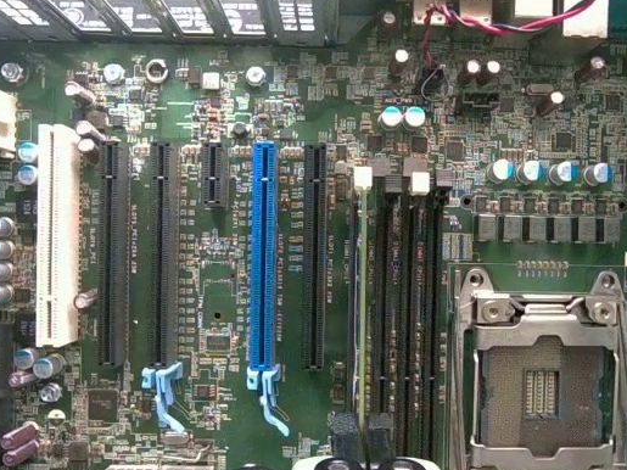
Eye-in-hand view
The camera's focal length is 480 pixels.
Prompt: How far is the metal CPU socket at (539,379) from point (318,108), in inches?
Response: 5.8

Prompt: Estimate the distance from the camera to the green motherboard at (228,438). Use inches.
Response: 7.9

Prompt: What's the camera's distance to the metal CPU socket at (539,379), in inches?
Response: 7.7

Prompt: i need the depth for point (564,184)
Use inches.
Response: 7.8

